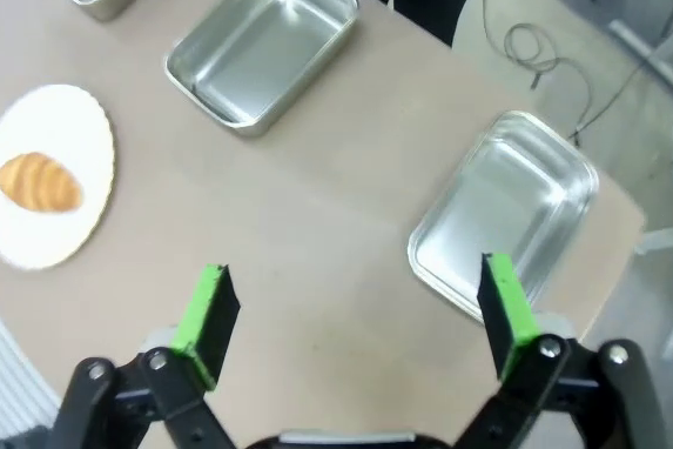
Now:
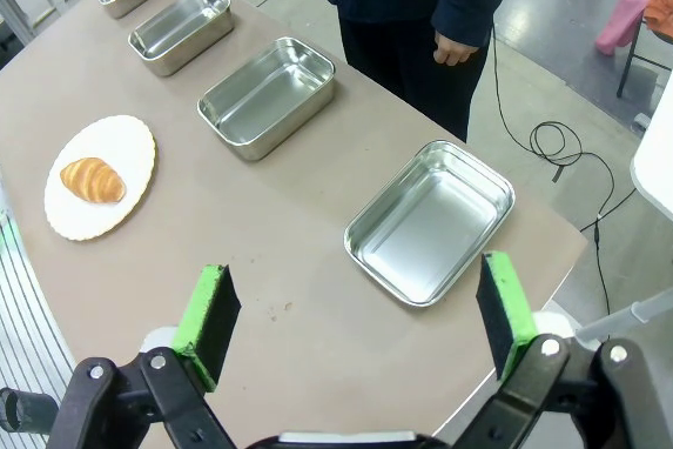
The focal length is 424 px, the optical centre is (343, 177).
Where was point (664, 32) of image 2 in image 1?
out of view
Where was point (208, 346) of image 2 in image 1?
on the gripper
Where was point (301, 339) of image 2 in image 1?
[358, 370]
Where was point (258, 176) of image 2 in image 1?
[262, 157]
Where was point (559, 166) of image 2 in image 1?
[537, 72]
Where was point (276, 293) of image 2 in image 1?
[317, 318]
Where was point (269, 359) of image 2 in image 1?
[323, 398]
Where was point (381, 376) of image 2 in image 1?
[454, 397]
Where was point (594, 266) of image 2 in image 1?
hidden
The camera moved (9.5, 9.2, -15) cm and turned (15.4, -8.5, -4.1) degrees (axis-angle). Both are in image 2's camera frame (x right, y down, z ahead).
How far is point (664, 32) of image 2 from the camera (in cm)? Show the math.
Match in image 1: out of view, so can't triangulate
Depth ~ 126.2 cm
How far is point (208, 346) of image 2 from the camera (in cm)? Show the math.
Match in image 1: it moves with the camera, so can't triangulate
Depth ~ 10.4 cm
